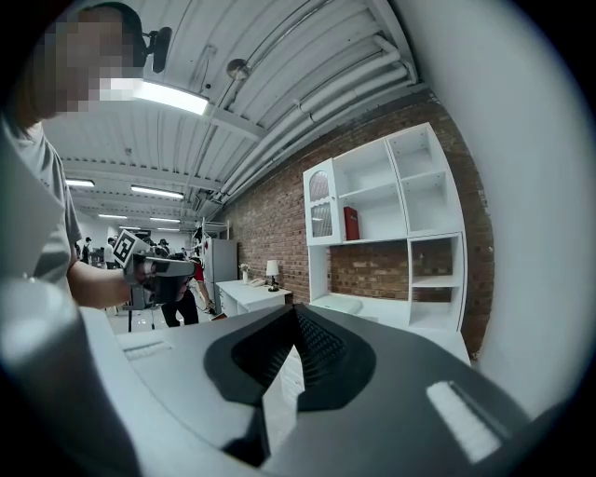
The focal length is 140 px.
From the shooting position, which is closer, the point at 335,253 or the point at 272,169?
the point at 335,253

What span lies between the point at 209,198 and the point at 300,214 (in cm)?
289.8

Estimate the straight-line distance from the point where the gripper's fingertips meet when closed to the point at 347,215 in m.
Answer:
0.944

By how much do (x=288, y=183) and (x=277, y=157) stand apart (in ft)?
1.325

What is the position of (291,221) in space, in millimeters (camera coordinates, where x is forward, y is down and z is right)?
(1727, -198, -96)

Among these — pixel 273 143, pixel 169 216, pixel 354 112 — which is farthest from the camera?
pixel 169 216

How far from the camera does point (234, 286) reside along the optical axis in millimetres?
1859

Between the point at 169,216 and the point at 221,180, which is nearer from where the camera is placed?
the point at 221,180

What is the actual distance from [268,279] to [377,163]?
1.898 m

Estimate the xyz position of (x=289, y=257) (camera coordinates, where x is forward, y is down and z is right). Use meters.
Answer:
(1.719, 0.251, -0.119)

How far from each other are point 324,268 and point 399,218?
2.381ft

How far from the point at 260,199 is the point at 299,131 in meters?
1.265

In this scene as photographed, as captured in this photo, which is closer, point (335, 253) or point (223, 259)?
point (335, 253)

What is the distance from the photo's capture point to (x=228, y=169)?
2.519 meters

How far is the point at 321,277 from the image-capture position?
1.182m

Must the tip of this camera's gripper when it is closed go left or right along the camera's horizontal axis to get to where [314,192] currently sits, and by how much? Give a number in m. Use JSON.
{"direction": "right", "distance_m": 0.130}

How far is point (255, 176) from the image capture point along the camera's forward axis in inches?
85.40

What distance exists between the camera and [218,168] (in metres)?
2.442

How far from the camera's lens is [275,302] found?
1.465 meters

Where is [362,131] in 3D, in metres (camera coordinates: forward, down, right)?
(1.093, -1.007, 0.610)

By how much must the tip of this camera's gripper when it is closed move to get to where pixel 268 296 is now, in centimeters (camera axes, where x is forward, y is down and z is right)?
(133.3, 59.1, -31.8)

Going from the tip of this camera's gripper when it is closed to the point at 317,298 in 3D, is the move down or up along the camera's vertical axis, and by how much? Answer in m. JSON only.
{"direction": "down", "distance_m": 0.458}

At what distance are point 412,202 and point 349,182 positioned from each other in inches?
20.33

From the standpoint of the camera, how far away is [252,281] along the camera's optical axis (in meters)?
1.985

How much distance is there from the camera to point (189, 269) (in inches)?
9.12

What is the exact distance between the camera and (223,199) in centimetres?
302.1

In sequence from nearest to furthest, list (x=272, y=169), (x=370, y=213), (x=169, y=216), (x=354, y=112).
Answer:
(x=370, y=213)
(x=354, y=112)
(x=272, y=169)
(x=169, y=216)
